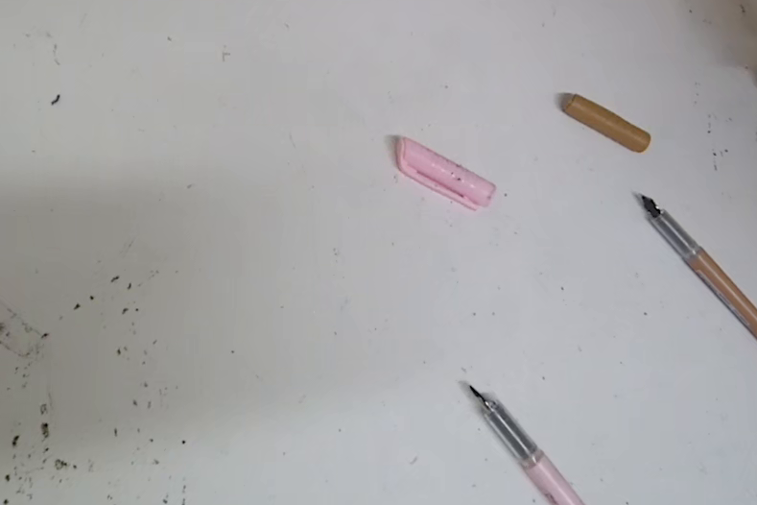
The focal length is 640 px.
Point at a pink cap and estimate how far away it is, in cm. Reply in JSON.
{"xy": [462, 186], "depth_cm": 34.4}
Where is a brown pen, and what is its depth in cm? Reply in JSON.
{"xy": [660, 218], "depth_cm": 38.7}
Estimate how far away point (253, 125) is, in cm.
32.5
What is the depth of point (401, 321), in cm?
31.3
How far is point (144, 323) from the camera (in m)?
0.27
